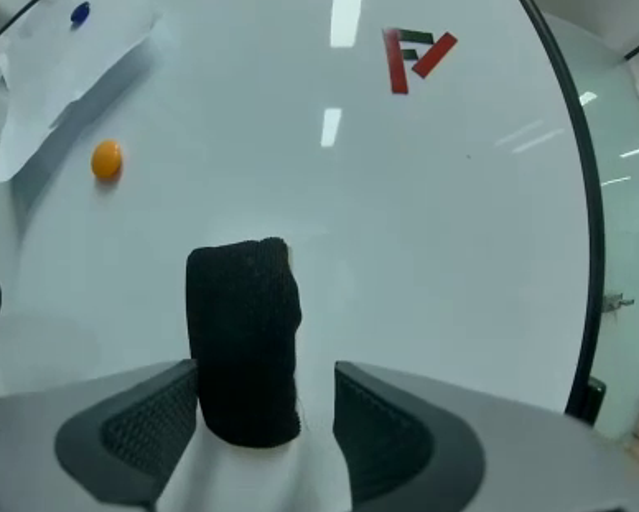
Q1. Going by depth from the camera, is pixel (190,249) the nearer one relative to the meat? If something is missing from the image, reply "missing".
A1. missing

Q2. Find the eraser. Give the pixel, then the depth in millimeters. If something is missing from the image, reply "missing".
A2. (244,339), 94 millimeters

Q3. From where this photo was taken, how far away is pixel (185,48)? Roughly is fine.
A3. 133 millimeters.

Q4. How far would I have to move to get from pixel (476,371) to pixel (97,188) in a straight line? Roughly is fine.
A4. 297 millimeters.

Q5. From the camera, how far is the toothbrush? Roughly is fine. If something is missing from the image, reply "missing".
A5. missing

